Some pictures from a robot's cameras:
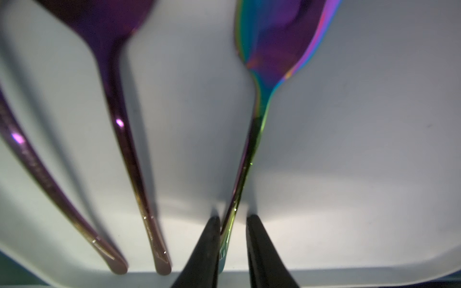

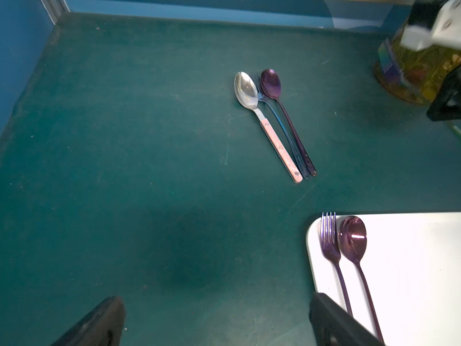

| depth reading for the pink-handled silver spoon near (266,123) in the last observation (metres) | 0.326 |
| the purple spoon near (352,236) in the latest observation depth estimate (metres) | 0.250 |
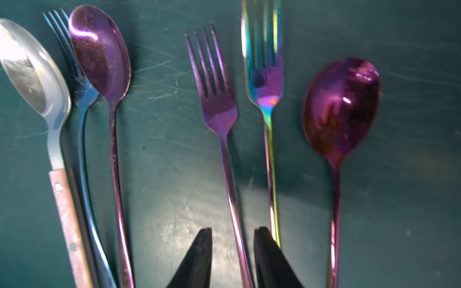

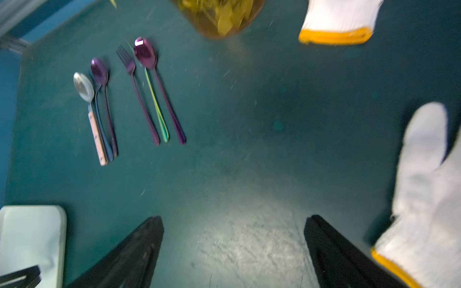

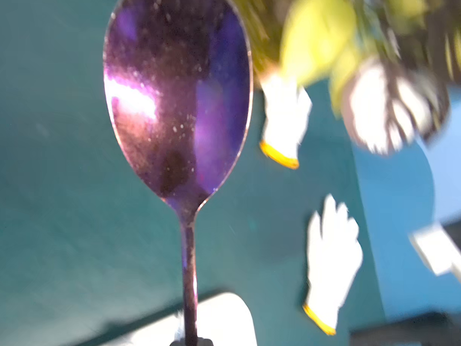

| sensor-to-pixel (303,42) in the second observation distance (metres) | 0.457 |
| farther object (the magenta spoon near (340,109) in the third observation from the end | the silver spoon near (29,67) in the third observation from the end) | silver spoon |
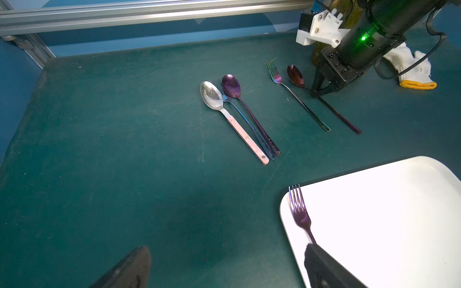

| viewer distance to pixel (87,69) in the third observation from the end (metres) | 0.393 |
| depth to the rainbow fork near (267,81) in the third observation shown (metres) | 0.114 |
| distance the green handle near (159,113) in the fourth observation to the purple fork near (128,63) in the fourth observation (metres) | 0.145 |
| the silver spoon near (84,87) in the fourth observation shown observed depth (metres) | 0.361 |
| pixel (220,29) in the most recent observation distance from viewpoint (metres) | 0.441 |
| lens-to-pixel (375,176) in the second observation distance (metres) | 0.318 |
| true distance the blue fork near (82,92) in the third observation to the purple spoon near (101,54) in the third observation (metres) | 0.037 |
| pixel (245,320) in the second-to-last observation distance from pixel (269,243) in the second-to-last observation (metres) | 0.104 |
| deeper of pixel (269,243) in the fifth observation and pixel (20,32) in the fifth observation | pixel (269,243) in the fifth observation |
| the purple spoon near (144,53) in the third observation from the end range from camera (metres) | 0.305 |
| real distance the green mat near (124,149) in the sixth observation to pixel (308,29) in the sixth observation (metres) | 0.388 |
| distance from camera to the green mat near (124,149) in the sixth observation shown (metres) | 0.293 |
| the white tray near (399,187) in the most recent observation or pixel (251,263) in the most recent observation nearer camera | pixel (251,263) in the most recent observation |
